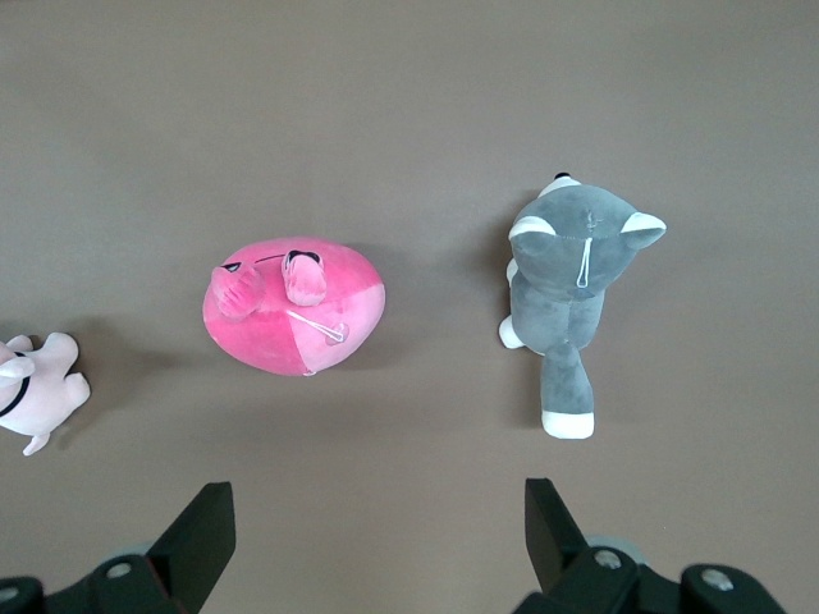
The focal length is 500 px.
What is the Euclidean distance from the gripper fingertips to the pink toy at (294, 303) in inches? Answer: 12.2 inches
